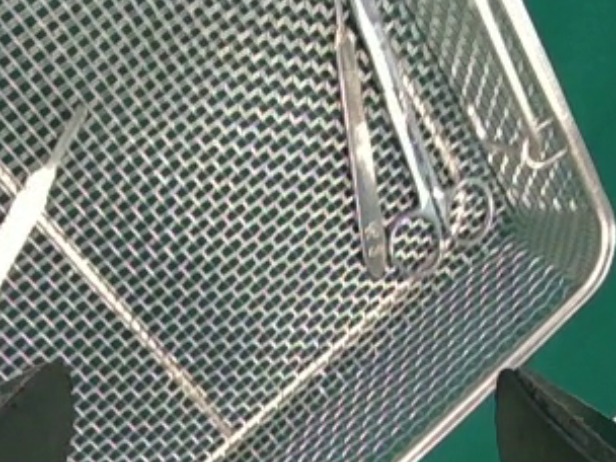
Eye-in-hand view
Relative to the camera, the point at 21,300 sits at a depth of 289 mm.
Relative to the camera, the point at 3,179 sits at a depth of 277 mm.
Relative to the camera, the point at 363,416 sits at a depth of 330 mm.
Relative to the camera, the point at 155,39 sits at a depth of 291 mm.
